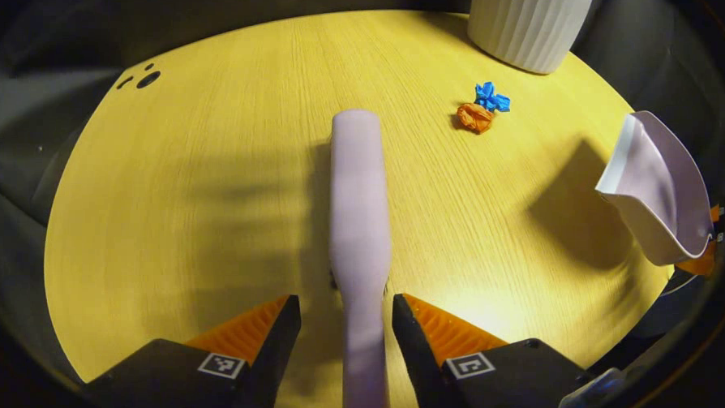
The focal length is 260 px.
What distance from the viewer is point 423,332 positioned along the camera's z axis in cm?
10.6

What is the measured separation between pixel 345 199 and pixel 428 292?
9.7cm

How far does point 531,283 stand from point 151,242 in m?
0.323

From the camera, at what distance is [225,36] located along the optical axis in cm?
32.2

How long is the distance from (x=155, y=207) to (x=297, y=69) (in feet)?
0.780

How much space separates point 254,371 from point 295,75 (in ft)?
1.013

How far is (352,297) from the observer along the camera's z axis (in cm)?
12.5

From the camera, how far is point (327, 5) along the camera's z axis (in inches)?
12.94

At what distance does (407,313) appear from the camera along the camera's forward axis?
0.125 meters

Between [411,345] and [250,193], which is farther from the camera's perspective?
[250,193]

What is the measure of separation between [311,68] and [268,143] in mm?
134

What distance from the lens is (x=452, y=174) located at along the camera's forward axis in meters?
0.210

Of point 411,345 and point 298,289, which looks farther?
point 298,289

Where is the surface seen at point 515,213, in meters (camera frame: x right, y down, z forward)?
(0.132, 0.012, 0.197)

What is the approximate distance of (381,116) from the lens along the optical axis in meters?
0.235

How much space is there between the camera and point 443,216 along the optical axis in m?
0.194

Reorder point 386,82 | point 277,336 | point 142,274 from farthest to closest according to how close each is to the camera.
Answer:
point 386,82
point 142,274
point 277,336

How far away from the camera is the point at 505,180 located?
0.210m

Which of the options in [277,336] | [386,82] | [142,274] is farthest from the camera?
[386,82]

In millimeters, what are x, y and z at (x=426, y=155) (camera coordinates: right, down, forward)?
(57, -47, 218)

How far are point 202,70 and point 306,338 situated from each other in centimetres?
39.4

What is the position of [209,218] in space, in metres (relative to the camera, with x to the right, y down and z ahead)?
(-0.124, 0.016, 0.185)

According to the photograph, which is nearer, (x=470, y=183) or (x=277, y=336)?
(x=277, y=336)
